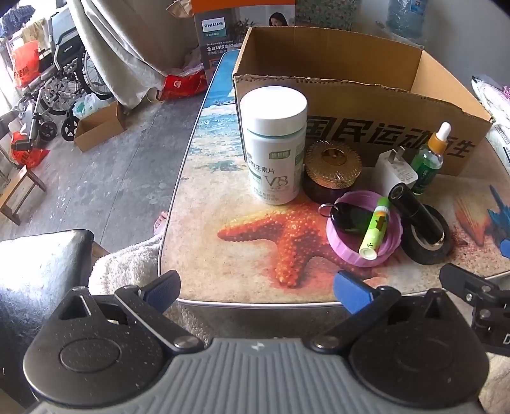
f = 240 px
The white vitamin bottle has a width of 2.0 inches.
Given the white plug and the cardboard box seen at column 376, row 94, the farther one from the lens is the white plug.
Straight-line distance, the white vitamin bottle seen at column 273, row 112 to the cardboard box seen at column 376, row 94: 4.3 inches.
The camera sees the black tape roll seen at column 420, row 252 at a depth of 7.7 inches.
